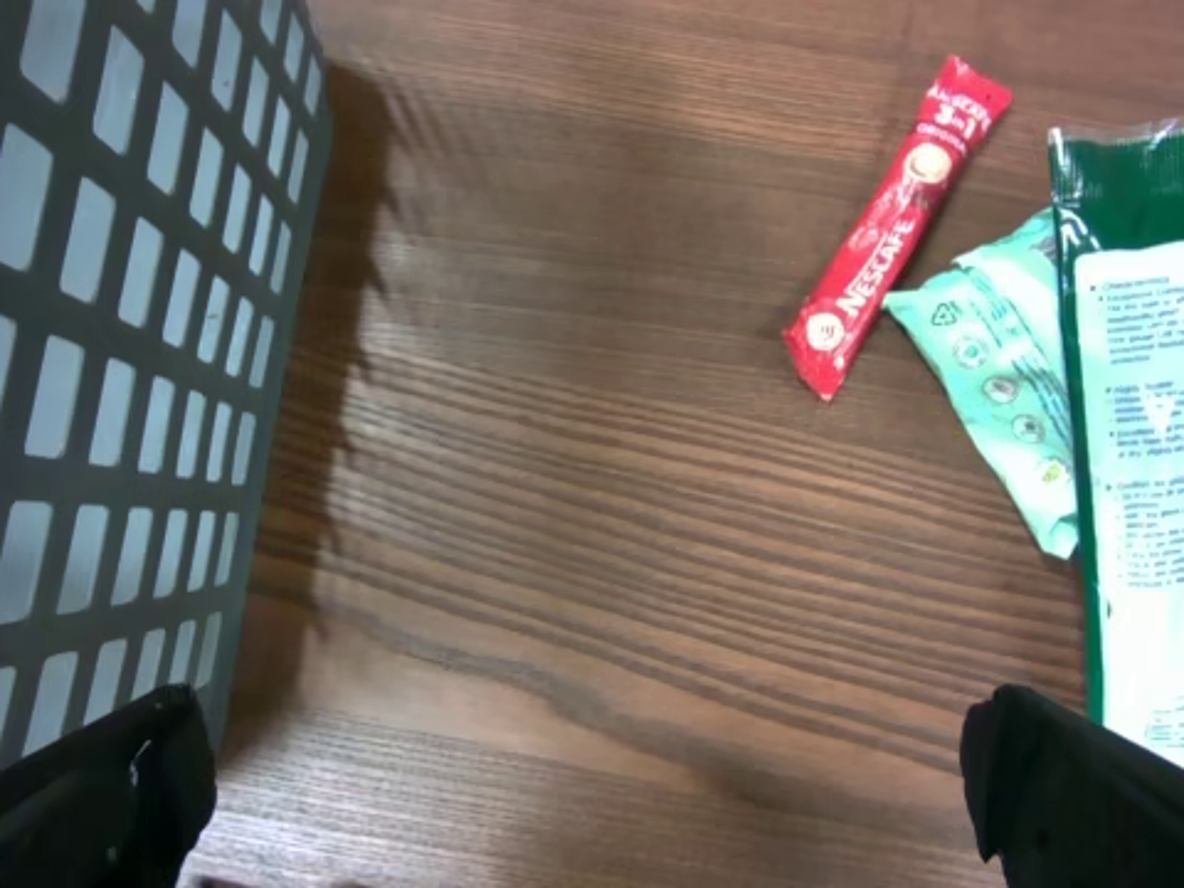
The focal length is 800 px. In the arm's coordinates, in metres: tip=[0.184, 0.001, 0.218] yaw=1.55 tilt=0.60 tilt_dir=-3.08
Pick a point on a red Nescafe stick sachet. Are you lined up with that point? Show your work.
Red Nescafe stick sachet: at (968, 102)
Spot straight below the gripper: (625, 608)
Error right in the picture ≈ 0.143 m
Error up in the picture ≈ 0.212 m
Picture right, in the arm's axes = (cos(yaw), sin(yaw)) = (cos(1.55), sin(1.55)) = (0.021, 1.000)
Picture up, in the arm's axes = (-sin(yaw), cos(yaw)) = (-1.000, 0.021)
Move = error right * picture right + error up * picture up = 0.143 * (0.021, 1.000) + 0.212 * (-1.000, 0.021) = (-0.209, 0.147) m
Goal = tip + move = (0.184, 0.001) + (-0.209, 0.147) = (-0.025, 0.148) m
Distance to move = sqrt((-0.209)^2 + 0.147^2) = 0.256 m
Lined up (within 0.02 m)? 0.256 >= 0.02, so no
